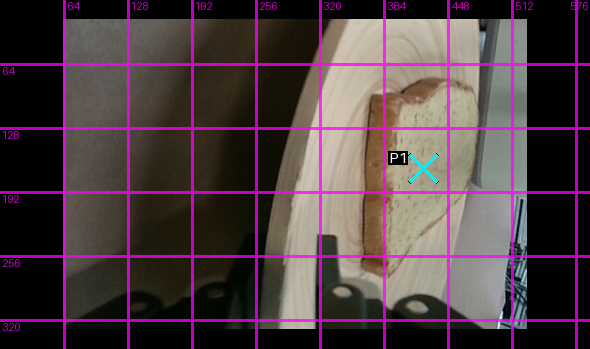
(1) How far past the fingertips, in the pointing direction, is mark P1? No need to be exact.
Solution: Approx. 117 mm.
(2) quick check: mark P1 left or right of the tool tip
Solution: Going by the photo, right.
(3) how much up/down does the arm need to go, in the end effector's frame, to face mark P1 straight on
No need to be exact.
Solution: You need 16 mm up.
